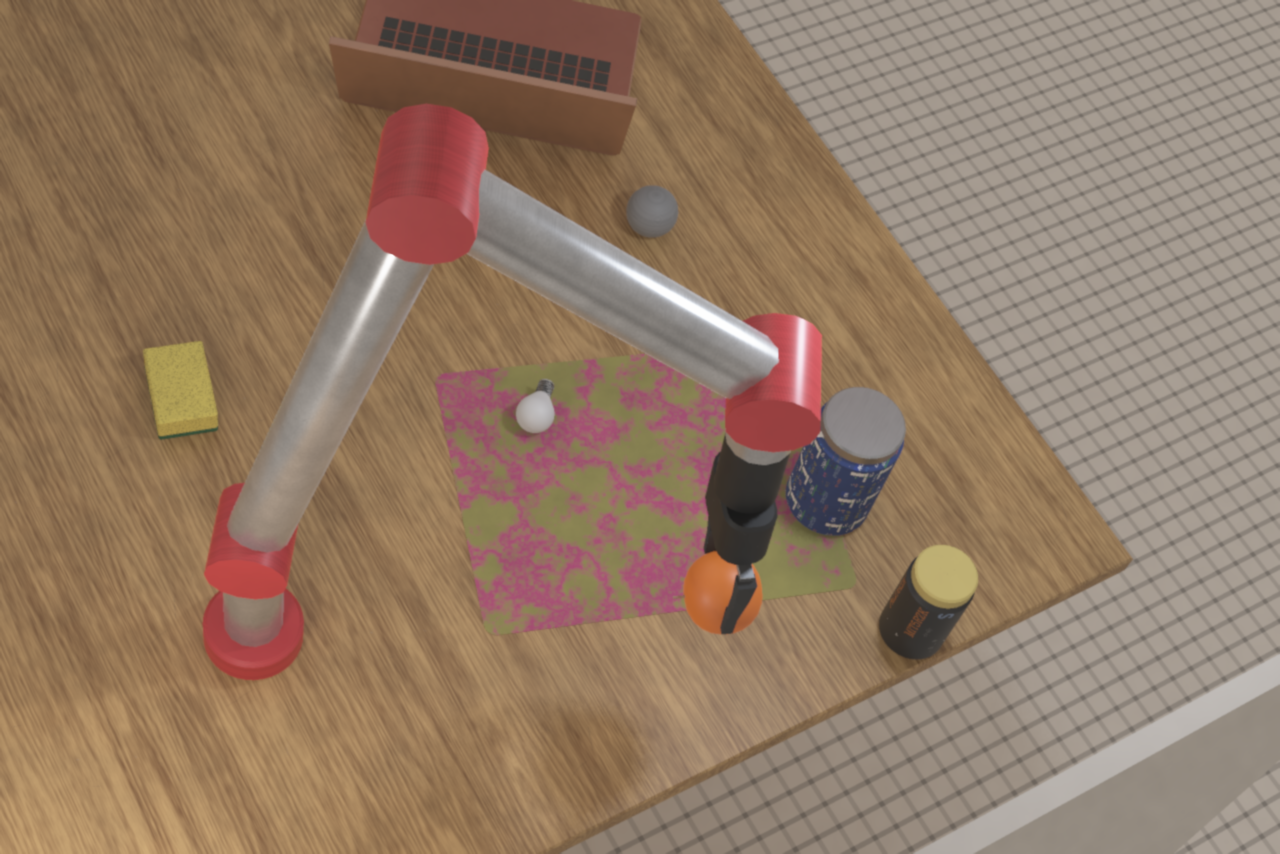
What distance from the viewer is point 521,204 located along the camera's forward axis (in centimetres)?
126.8

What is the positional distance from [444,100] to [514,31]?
0.649 feet

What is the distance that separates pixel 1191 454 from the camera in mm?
3188

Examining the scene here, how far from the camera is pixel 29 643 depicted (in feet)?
5.86

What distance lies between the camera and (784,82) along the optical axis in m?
3.48

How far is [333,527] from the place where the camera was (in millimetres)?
1898

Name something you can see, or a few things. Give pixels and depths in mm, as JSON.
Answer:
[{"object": "ball", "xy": [652, 211], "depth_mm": 2106}, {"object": "bulb", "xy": [537, 408], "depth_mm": 1962}]

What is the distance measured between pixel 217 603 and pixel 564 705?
1.097 feet

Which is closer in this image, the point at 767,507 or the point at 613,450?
the point at 767,507

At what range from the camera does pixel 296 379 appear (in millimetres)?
1442

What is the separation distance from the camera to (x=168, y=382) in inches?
75.45

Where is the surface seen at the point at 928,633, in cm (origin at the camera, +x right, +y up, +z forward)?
(27.5, -19.7, 187.1)

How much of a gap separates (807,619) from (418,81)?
692mm

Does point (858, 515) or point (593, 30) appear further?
point (593, 30)

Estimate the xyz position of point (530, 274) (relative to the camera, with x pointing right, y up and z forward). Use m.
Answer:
(-0.072, 0.100, 1.285)

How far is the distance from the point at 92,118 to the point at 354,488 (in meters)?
0.53

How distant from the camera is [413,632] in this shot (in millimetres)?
1853

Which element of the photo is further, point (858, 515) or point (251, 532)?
point (858, 515)
